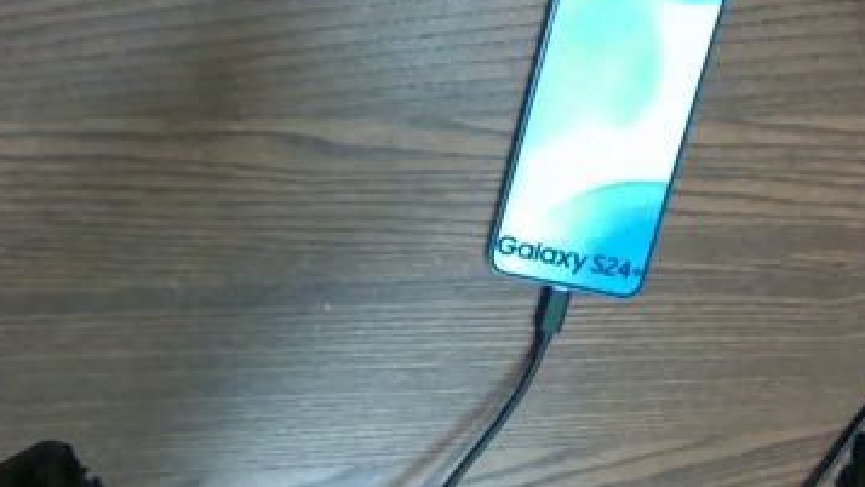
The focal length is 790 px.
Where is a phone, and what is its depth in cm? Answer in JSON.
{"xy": [640, 1], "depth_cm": 34.0}
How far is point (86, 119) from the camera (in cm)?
32.0
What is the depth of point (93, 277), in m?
0.34
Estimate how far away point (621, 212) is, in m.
0.36
